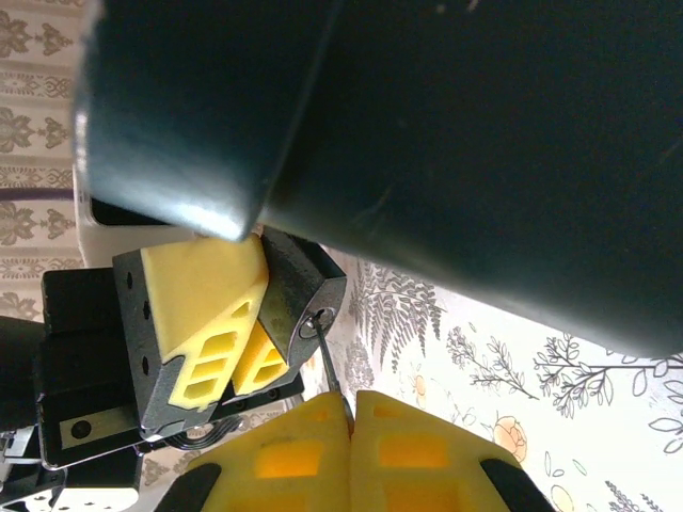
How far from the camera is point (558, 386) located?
127 mm

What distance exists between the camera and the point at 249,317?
11.8 centimetres

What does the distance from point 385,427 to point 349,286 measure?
0.28m

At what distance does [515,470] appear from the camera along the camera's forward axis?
2.39 inches

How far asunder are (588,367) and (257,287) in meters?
0.10

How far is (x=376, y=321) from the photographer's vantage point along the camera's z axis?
0.935 feet

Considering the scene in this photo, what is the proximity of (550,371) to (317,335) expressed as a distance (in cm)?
7.6

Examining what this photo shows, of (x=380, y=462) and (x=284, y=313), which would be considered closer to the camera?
(x=380, y=462)

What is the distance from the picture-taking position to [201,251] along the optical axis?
0.12m

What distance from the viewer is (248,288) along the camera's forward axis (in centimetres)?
11.1

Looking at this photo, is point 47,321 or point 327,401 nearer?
point 327,401

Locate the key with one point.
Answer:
(330, 364)

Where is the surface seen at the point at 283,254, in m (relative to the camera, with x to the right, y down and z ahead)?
(-0.016, 0.000, 0.110)

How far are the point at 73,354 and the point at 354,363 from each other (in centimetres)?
21.9

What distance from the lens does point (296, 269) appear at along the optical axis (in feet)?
0.35

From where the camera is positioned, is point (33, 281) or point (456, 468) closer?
point (456, 468)

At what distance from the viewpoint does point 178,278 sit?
116mm

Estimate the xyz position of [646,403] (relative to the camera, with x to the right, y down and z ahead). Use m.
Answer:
(0.073, 0.036, 0.100)
